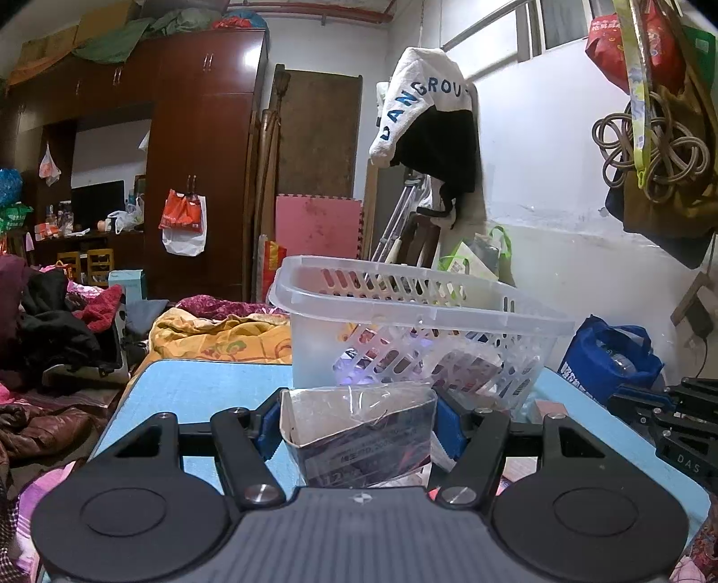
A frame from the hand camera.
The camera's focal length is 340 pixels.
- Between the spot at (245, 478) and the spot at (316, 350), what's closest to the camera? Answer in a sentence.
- That would be the spot at (245, 478).
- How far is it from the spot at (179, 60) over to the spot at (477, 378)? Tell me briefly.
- 2770 millimeters
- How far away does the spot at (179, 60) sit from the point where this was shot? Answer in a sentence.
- It's about 1631 millimeters away.
